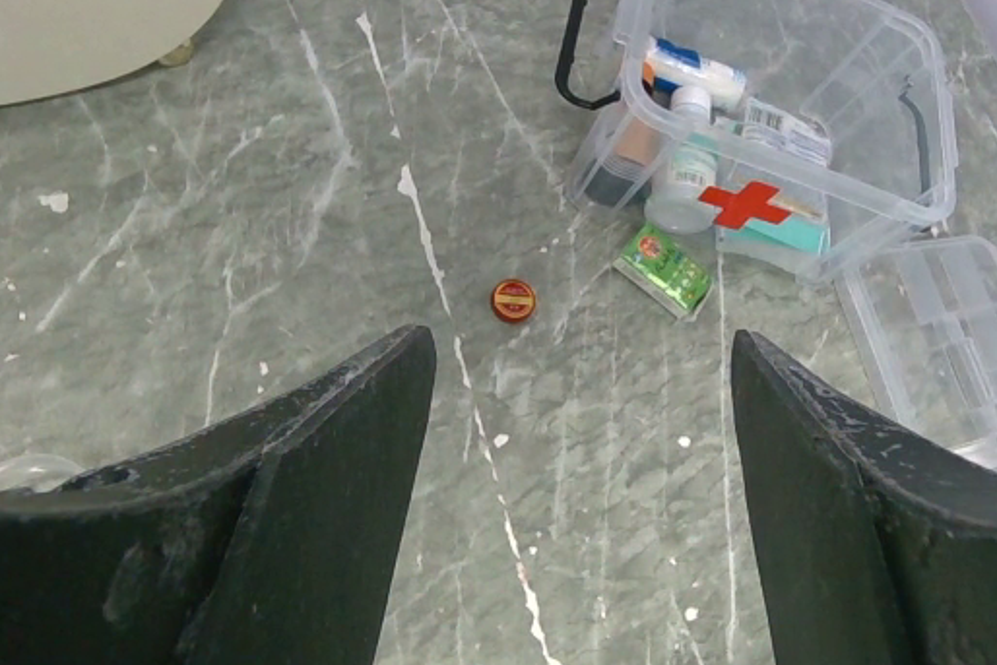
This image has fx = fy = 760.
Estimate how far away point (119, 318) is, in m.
0.373
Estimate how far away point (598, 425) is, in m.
0.442
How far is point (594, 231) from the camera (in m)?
0.496
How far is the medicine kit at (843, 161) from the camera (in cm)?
51.0
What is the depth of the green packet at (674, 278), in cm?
48.0
